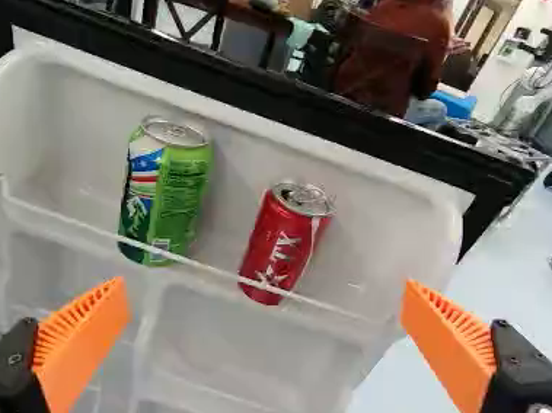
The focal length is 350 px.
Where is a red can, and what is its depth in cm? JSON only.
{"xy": [284, 242], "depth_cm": 26.8}
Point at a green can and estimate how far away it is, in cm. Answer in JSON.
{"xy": [163, 189], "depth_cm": 25.4}
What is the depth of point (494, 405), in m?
0.11
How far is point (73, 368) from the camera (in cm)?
12.9
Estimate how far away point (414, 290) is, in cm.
17.0
